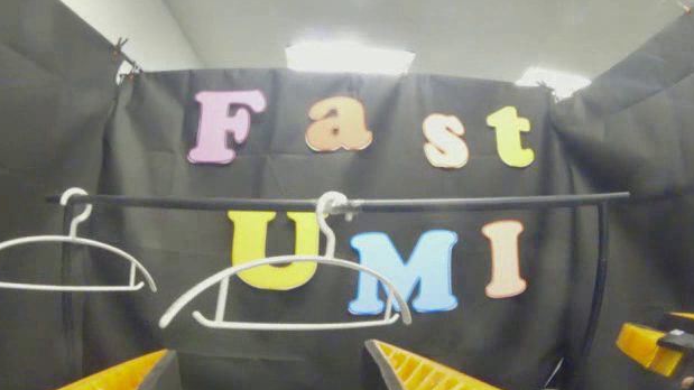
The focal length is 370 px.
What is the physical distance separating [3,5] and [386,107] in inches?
54.09

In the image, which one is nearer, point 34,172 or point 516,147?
point 34,172

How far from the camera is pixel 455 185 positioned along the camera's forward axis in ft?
3.540

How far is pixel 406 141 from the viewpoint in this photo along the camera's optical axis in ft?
3.542

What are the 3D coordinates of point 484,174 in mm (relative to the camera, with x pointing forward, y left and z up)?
(1102, -452, 68)

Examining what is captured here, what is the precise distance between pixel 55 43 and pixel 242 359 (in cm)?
140.5

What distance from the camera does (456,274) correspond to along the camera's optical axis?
1.034m

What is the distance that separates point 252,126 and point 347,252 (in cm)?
54.7

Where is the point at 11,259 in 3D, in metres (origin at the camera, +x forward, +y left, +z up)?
(0.677, 0.939, -0.242)

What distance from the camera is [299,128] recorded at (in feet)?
3.695

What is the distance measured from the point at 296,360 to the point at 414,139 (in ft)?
2.722

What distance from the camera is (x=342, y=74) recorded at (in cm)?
116.6

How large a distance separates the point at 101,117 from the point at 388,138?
1073mm

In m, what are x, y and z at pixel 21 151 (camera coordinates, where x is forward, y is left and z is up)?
(0.741, 0.967, 0.135)

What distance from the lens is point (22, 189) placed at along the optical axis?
74.1 cm

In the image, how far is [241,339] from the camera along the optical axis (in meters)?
0.946

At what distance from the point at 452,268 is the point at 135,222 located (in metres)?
1.001

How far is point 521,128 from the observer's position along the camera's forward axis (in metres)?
1.146

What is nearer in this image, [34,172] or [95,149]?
[34,172]

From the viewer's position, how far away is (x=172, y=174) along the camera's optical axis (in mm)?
1056

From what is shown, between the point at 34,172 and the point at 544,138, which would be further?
the point at 544,138
